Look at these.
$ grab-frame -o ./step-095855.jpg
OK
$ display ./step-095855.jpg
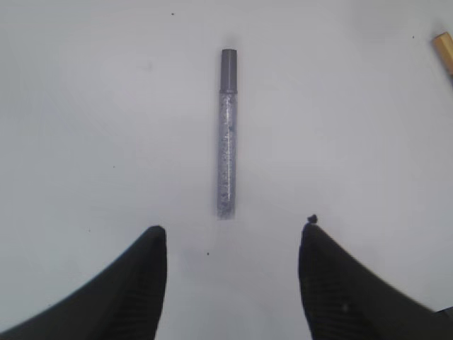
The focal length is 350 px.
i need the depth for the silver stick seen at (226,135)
10.4 in
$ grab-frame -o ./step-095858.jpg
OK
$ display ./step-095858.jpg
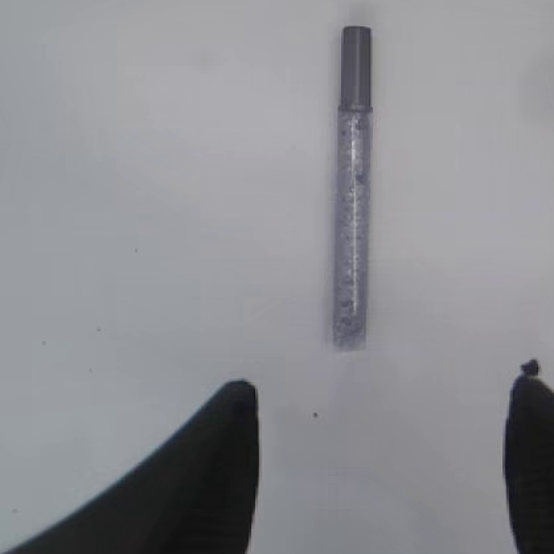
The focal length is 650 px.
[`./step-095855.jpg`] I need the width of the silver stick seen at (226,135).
0.6 in
